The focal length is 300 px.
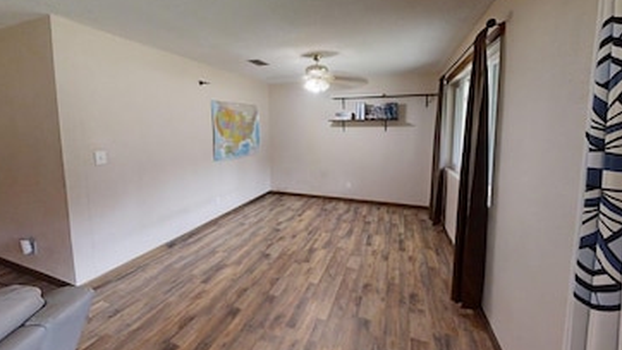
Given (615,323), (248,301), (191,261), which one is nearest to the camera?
(615,323)

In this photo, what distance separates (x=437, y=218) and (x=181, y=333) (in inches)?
120

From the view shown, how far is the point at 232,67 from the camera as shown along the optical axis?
12.5ft

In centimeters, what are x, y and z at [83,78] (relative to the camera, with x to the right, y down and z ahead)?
(-181, -81, 240)

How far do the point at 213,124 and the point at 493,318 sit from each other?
11.3 ft

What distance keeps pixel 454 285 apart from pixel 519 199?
3.42 feet

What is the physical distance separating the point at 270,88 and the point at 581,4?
4.42 metres

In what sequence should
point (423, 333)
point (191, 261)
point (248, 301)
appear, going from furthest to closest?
1. point (191, 261)
2. point (248, 301)
3. point (423, 333)

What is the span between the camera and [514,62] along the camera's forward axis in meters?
1.56

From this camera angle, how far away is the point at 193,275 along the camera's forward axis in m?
2.80

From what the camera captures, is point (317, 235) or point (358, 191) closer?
point (317, 235)

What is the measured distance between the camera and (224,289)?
257cm

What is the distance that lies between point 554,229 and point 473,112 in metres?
1.10

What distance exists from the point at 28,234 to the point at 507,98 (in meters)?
3.88

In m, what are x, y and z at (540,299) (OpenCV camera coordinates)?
(1.01, 0.53, 1.33)

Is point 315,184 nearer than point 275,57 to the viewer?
No

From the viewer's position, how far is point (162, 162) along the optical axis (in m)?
3.23

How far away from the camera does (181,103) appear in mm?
3367

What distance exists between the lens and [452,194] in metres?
3.28

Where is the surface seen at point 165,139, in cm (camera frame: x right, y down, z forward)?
(-153, -42, 323)

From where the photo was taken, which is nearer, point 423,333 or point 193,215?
point 423,333

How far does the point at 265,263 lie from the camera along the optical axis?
2.97 m

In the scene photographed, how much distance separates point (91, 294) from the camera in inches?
47.2
